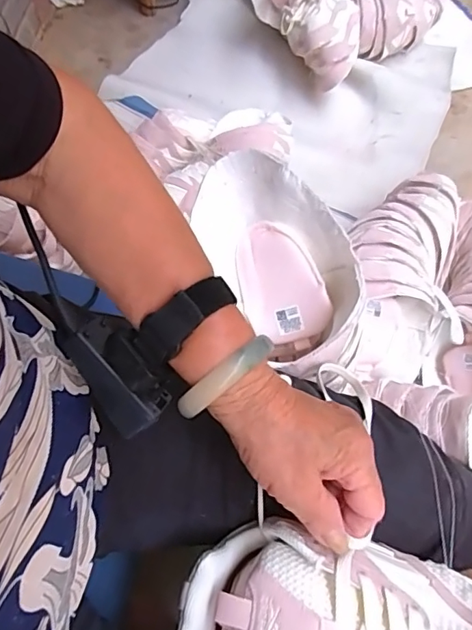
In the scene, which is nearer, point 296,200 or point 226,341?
point 226,341

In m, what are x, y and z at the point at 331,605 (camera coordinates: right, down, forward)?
(0.055, 0.165, 0.304)

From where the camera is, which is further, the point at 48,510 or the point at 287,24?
the point at 287,24

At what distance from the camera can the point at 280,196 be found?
44.8 centimetres

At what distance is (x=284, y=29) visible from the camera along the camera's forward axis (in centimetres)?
110.5

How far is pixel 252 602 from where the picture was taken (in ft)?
1.022

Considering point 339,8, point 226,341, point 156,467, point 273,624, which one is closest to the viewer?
point 226,341

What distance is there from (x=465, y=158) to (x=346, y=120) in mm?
270

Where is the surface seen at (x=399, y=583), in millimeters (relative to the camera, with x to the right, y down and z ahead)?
(98, 160, 319)

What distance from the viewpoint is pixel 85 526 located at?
0.312 metres

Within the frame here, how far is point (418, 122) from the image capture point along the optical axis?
40.41 inches

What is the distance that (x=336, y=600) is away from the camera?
0.995 feet

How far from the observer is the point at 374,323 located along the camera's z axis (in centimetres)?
73.1

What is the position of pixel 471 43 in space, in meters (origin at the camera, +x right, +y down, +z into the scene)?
(0.599, -0.697, 1.205)

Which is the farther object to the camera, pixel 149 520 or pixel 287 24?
pixel 287 24

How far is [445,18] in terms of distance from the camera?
4.024 feet

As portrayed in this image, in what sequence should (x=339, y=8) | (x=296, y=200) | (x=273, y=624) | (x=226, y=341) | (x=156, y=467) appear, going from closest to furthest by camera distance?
(x=226, y=341)
(x=273, y=624)
(x=156, y=467)
(x=296, y=200)
(x=339, y=8)

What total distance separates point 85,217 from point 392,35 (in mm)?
1111

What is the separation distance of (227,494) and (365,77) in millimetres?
1050

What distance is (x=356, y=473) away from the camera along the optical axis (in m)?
0.280

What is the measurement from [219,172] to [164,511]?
299mm

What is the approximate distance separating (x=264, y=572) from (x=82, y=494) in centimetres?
12.2

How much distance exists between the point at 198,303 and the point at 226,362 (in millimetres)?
35
